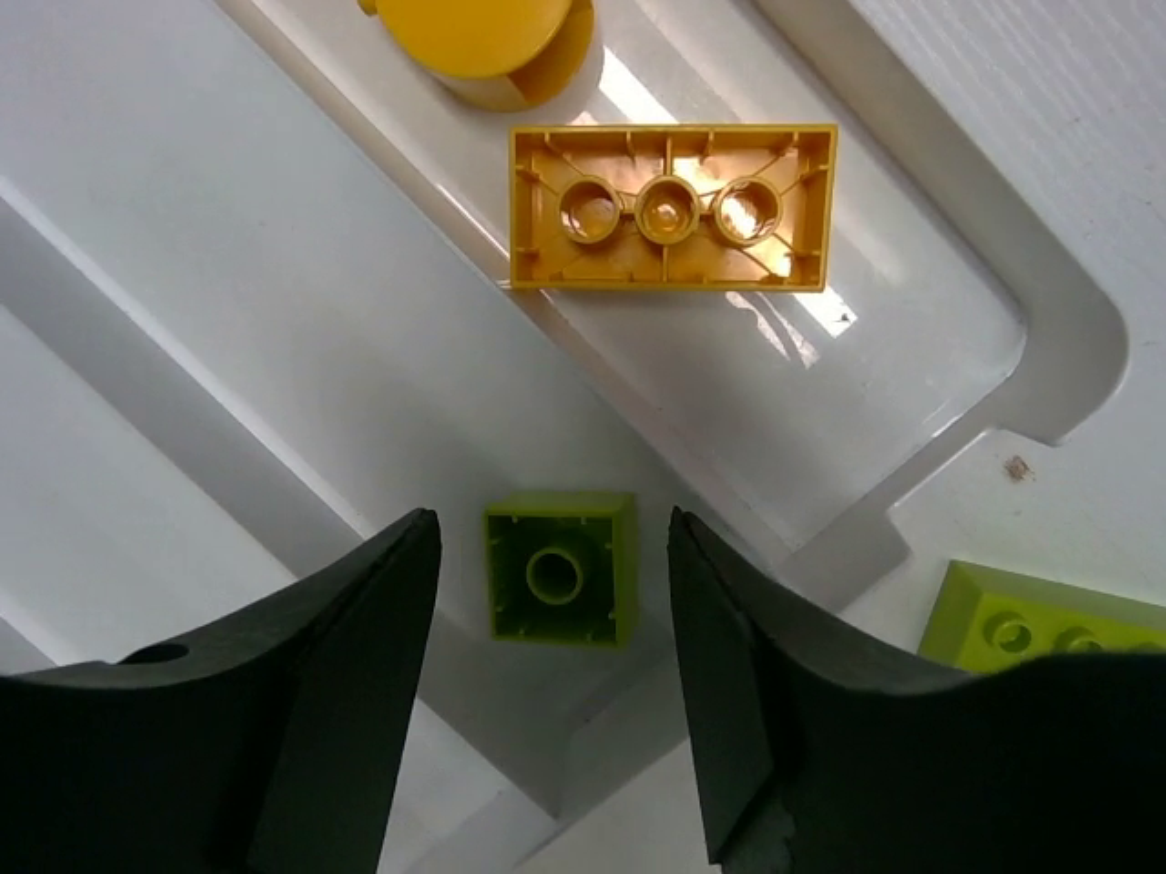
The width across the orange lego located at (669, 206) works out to 3 cm.
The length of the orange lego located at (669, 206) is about 6 cm.
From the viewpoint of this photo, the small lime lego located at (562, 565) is 17 cm away.
